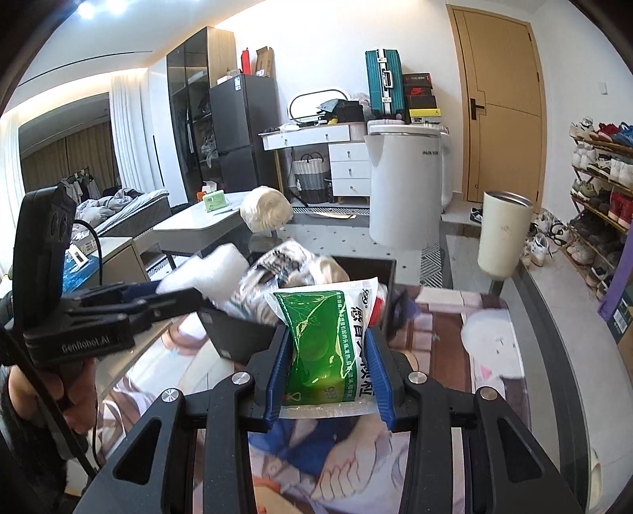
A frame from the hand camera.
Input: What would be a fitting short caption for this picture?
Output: Gripper with a packet in a home
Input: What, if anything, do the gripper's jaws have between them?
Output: They have a shiny green and white packet between their blue tips.
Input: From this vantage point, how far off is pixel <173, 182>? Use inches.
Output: The estimated depth of pixel <173, 182> from the camera is 106.0 in.
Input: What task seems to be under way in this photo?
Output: A hand-held gripper seems to be picking up or moving packaged items at a box on the table.
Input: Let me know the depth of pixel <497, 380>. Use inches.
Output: The camera sees pixel <497, 380> at a depth of 7.2 in.
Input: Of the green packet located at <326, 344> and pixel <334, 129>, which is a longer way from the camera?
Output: Seen from the camera, of the green packet located at <326, 344> and pixel <334, 129> the further one is pixel <334, 129>.
